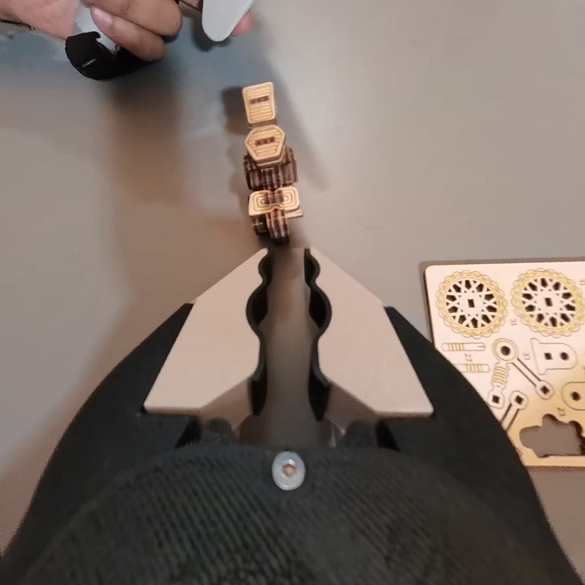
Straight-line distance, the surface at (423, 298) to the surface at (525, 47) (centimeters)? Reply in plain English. Going straight from the surface at (423, 298) to the surface at (525, 47) covers 18.4 cm.
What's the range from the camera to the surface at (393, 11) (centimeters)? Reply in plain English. Along the camera's viewing axis, the surface at (393, 11) is 18.8 cm out.
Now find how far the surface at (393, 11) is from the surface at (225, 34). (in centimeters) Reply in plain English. The 3D distance between the surface at (225, 34) and the surface at (393, 11) comes to 13.0 cm.
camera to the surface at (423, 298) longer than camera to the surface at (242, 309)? Yes
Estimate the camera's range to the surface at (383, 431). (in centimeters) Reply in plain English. In this image, the depth of the surface at (383, 431) is roughly 6.5 cm.
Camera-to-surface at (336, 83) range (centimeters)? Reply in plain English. The picture puts the surface at (336, 83) at a depth of 17.8 cm.
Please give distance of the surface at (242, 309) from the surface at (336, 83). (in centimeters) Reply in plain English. distance from the surface at (242, 309) to the surface at (336, 83) is roughly 17.3 cm
